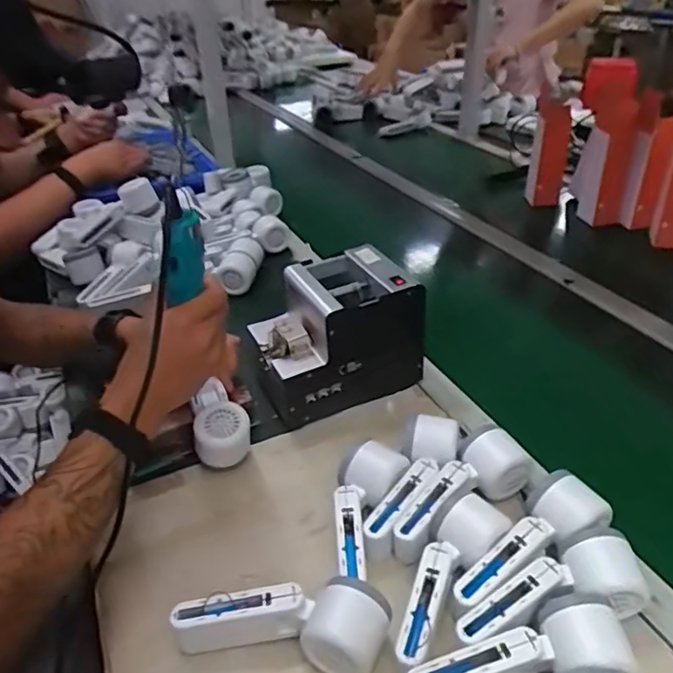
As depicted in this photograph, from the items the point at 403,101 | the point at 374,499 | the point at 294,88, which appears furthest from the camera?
the point at 294,88

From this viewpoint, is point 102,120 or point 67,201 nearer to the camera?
point 67,201

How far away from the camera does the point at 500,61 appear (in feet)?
5.120

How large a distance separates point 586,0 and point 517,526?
4.871 ft

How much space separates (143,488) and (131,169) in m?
0.771

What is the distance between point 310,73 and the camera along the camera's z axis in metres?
2.107

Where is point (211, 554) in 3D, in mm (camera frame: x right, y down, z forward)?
(-113, 197, 528)

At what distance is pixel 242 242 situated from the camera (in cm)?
93.5

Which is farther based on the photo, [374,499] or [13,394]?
[13,394]

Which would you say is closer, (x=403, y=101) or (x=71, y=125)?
(x=71, y=125)

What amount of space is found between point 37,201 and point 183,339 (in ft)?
2.199

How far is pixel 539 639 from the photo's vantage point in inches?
16.95

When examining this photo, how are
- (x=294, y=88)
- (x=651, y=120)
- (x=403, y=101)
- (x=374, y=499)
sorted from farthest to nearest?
1. (x=294, y=88)
2. (x=403, y=101)
3. (x=651, y=120)
4. (x=374, y=499)

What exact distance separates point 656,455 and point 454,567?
0.879m

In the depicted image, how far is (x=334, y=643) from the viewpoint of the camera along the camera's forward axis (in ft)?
1.399

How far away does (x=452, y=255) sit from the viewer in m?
1.313

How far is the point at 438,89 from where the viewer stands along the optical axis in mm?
1665

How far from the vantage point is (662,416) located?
3.758ft

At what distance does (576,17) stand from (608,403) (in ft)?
3.318

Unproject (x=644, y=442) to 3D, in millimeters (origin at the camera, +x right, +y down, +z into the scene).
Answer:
(624, 215, 1187)

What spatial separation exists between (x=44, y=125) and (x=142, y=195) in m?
0.610

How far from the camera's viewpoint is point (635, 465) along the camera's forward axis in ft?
3.961

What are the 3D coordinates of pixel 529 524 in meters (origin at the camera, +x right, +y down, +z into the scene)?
(0.166, 0.162, 0.505)
